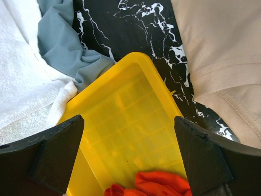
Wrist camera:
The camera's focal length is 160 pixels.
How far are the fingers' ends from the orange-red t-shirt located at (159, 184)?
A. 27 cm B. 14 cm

B

